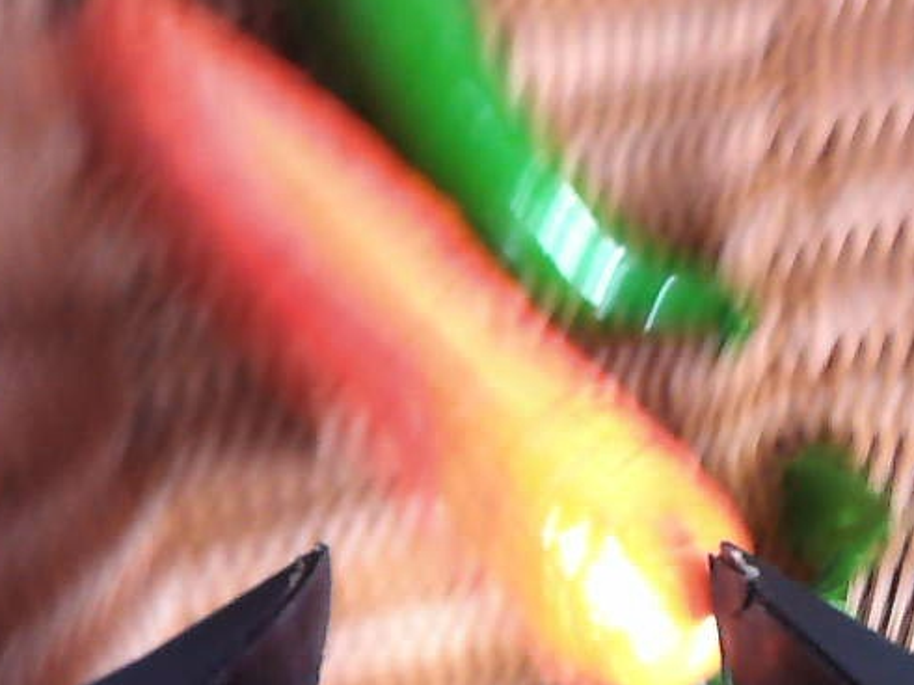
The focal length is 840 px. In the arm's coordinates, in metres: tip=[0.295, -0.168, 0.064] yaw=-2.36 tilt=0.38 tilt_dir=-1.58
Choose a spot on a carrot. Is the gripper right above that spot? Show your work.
Carrot: pixel (473, 404)
Where the gripper would land: (458, 524)
Offset right in the picture ~ -0.005 m
Offset up in the picture ~ 0.028 m
Picture right, in the arm's axes = (cos(yaw), sin(yaw)) = (cos(-2.36), sin(-2.36)) = (-0.710, -0.704)
Picture up, in the arm's axes = (-sin(yaw), cos(yaw)) = (0.704, -0.710)
Move = offset right * picture right + offset up * picture up = -0.005 * (-0.710, -0.704) + 0.028 * (0.704, -0.710) = (0.023, -0.016) m
Target = tip + move = (0.295, -0.168) + (0.023, -0.016) = (0.318, -0.184) m
Length of the move = sqrt(0.023**2 + (-0.016)**2) = 0.028 m
Lined up (within 0.02 m)? 0.028 >= 0.02, so no
